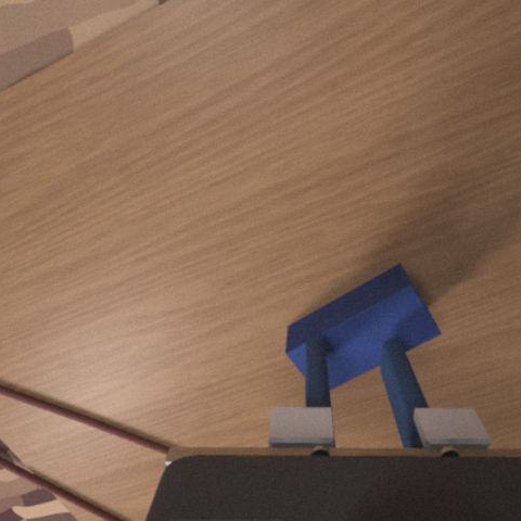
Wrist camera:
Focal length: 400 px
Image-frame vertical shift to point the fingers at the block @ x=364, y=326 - Up.
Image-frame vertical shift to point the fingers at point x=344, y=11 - Up.
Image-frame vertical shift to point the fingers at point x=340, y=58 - Up.
